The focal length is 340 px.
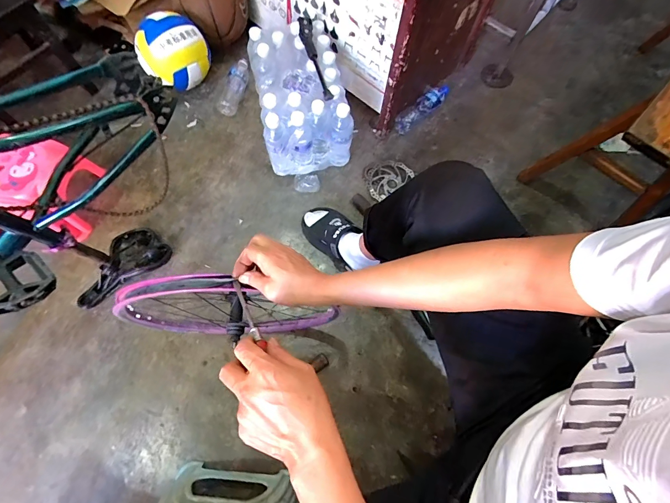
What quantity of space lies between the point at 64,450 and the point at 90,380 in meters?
0.153

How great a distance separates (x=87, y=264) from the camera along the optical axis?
36.39 inches

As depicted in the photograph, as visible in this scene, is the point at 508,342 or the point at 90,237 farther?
the point at 90,237

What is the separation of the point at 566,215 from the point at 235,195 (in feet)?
3.247

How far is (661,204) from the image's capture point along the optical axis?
102.2 centimetres

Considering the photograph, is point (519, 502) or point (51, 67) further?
point (51, 67)

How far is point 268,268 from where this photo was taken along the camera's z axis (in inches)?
17.99

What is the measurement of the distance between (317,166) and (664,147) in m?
0.771

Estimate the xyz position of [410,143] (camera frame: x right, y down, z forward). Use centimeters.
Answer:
(24.1, -34.2, 108.4)

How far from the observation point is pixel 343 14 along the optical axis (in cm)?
91.7

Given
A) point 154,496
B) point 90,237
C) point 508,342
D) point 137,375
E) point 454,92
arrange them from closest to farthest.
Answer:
point 508,342 → point 154,496 → point 137,375 → point 90,237 → point 454,92

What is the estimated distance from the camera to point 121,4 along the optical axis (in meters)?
1.065

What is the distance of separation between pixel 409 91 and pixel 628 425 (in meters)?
1.027

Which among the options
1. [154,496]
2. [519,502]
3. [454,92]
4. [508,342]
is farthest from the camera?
[454,92]

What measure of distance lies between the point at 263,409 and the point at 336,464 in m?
0.085

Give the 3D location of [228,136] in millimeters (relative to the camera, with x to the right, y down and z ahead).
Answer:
(-335, -364, 1077)

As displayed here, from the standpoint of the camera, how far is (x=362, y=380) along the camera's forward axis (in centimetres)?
83.5

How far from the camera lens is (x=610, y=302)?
0.284m

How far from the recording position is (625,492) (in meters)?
0.196

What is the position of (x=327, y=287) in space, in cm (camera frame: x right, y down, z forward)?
(-0.9, 4.7, 44.4)

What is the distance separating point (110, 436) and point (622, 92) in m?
1.931

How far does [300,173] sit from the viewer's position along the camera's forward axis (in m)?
1.038
